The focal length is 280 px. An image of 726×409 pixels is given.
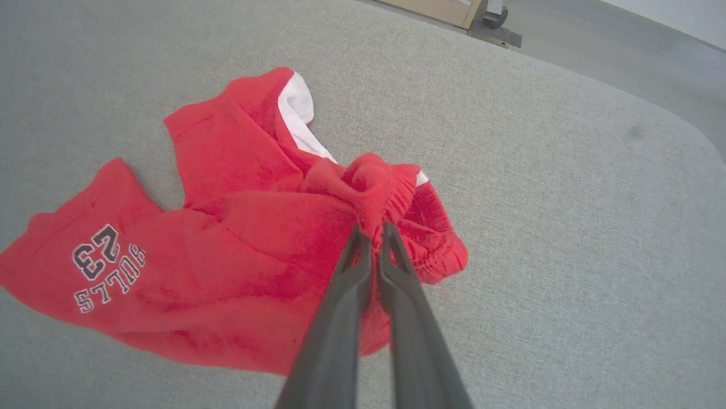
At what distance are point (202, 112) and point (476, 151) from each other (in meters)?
0.24

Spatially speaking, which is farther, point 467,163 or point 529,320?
point 467,163

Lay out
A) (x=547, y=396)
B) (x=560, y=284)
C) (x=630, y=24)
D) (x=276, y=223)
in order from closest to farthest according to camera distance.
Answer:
(x=276, y=223)
(x=547, y=396)
(x=560, y=284)
(x=630, y=24)

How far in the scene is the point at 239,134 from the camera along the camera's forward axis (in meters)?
0.22

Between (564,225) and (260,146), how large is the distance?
0.27 m

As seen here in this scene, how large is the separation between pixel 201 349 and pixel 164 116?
0.653 ft

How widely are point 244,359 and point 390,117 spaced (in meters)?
0.22

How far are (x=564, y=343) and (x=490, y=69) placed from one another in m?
0.27

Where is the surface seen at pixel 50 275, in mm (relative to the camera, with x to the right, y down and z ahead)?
(-235, 54, 198)

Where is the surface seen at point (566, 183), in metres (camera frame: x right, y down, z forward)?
(0.188, -0.018, 0.256)

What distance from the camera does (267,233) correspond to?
16.8cm

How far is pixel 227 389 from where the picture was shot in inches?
7.86

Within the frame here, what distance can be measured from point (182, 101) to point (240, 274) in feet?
0.59

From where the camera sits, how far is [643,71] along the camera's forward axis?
785mm

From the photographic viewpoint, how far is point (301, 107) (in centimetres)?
24.4

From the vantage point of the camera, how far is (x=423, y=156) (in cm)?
25.1

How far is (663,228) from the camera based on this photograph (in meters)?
0.25

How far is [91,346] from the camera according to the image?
202mm

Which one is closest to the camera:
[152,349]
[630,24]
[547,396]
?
[152,349]

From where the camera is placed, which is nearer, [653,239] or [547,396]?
[547,396]

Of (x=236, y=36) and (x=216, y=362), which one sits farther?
(x=236, y=36)

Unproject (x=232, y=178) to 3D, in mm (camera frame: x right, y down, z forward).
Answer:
(-101, -19, 215)

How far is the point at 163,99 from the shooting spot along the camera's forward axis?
250 millimetres
